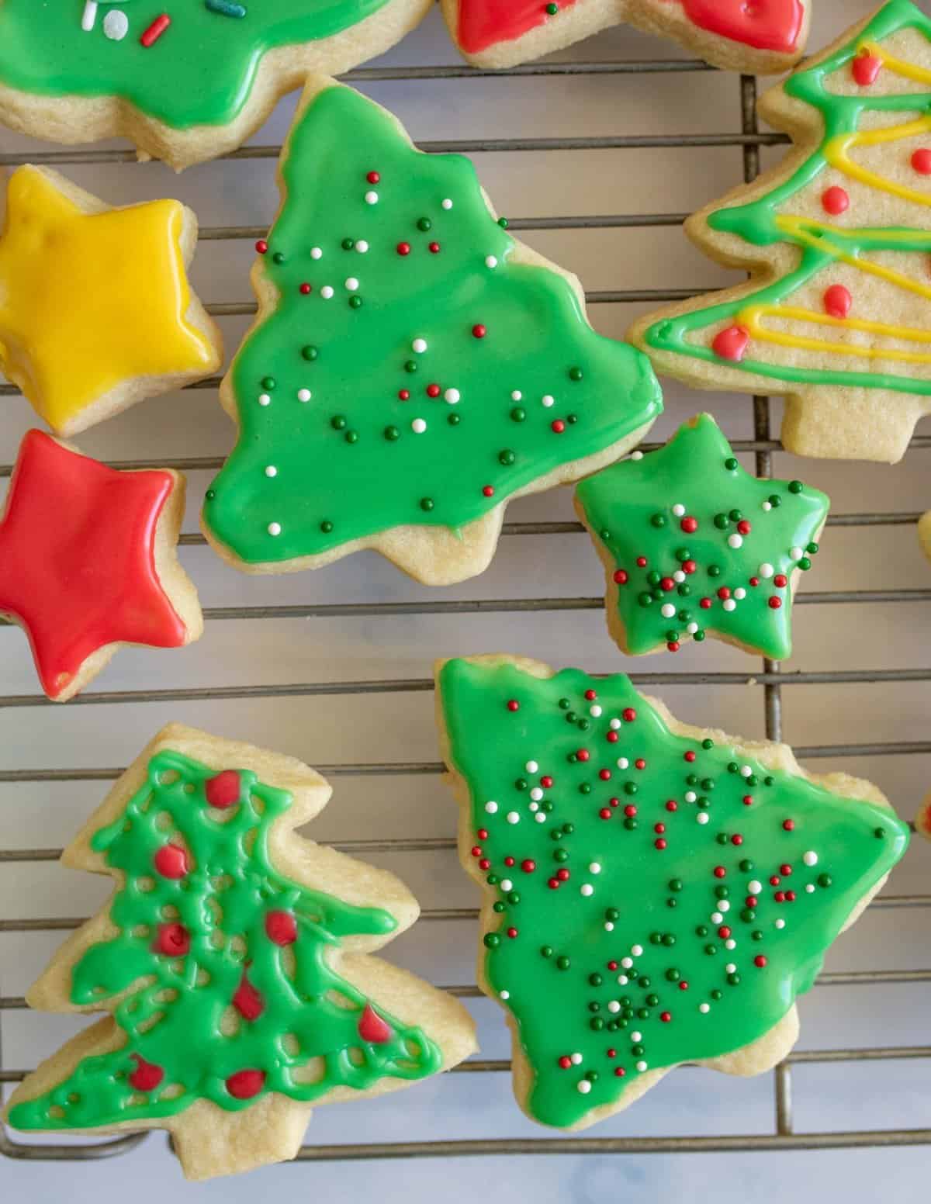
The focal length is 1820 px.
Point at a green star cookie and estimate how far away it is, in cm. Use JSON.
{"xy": [699, 544], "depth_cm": 31.2}
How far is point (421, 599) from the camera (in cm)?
34.2
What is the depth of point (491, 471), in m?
0.315
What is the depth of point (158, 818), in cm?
31.6
